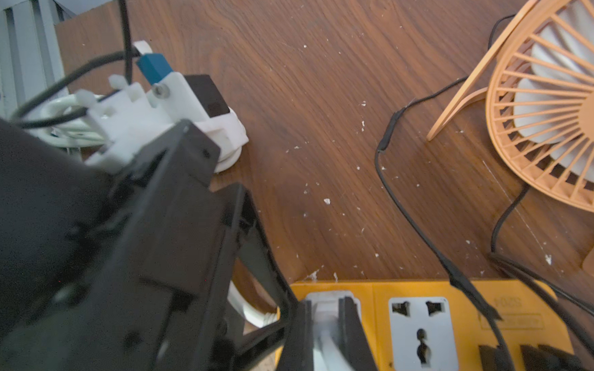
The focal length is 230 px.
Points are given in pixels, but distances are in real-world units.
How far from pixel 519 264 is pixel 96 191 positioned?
0.228 m

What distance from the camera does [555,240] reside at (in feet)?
0.487

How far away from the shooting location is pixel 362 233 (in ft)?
0.554

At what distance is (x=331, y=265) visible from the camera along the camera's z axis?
165 mm

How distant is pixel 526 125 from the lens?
5.37 inches

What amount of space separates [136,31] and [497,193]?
0.386m

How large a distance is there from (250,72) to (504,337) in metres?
0.264

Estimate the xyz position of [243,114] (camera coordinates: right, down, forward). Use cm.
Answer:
(-4.9, -6.2, 21.6)

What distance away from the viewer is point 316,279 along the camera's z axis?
163 millimetres

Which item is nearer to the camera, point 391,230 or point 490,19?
point 391,230

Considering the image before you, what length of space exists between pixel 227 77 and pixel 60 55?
193mm

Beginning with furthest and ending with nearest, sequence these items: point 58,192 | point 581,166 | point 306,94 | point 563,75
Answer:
point 306,94 → point 581,166 → point 563,75 → point 58,192

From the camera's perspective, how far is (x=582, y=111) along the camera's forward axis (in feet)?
0.353

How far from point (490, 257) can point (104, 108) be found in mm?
236

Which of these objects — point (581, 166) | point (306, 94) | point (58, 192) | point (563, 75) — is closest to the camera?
point (58, 192)

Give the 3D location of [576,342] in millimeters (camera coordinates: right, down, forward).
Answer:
(172, 90, 129)

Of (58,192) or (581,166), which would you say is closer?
(58,192)

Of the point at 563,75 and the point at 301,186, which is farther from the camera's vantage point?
the point at 301,186

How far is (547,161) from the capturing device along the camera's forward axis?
15.1cm

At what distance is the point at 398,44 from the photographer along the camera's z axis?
220 mm

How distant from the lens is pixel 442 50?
0.691ft

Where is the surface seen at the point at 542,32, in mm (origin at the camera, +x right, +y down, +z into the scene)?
(128, -75, 109)

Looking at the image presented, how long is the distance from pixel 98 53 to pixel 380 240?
0.337m
